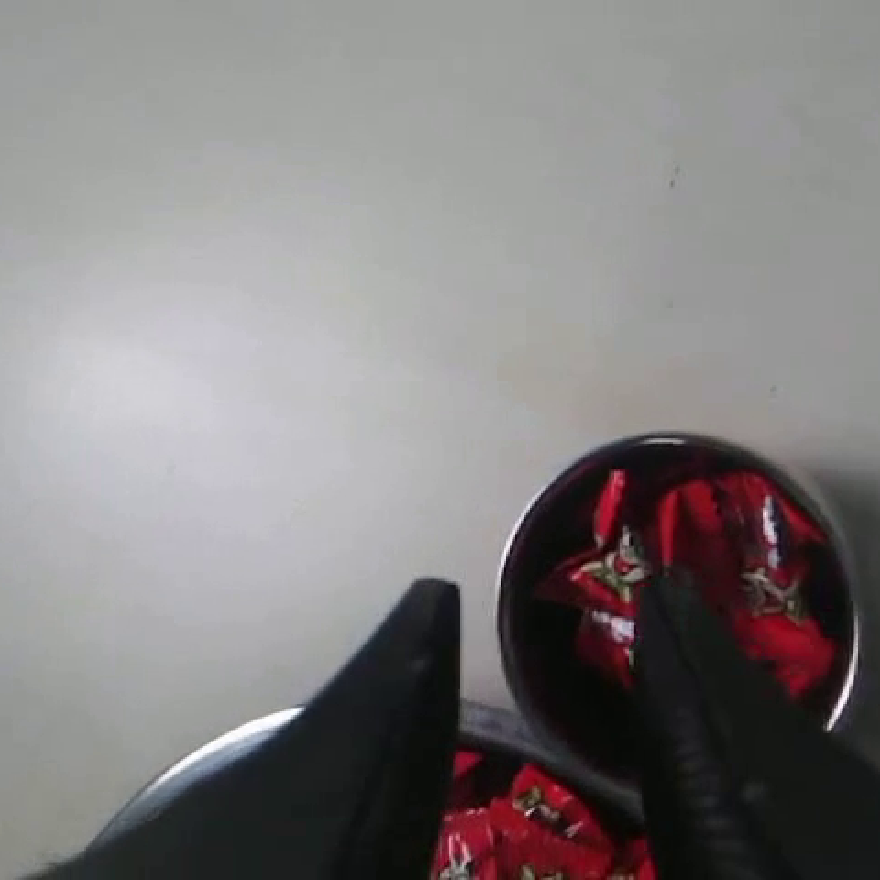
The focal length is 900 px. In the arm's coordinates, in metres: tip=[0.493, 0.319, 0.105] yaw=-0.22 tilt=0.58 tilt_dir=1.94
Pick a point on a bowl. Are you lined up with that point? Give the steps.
Bowl: pixel (569, 704)
Where the gripper would land: (636, 604)
Gap right in the picture ≈ -0.014 m
Gap up in the picture ≈ -0.020 m
Picture right, in the arm's axes = (cos(yaw), sin(yaw)) = (cos(-0.22), sin(-0.22)) = (0.976, -0.218)
Picture up, in the arm's axes = (-sin(yaw), cos(yaw)) = (0.218, 0.976)
Move = gap right × picture right + gap up × picture up = -0.014 × (0.976, -0.218) + (-0.020) × (0.218, 0.976) = (-0.018, -0.016) m
Goal = tip + move = (0.493, 0.319) + (-0.018, -0.016) = (0.475, 0.303) m
Length of the move = √((-0.018)² + (-0.016)²) = 0.024 m
Lined up (within 0.02 m)? 0.024 ≥ 0.02, so no
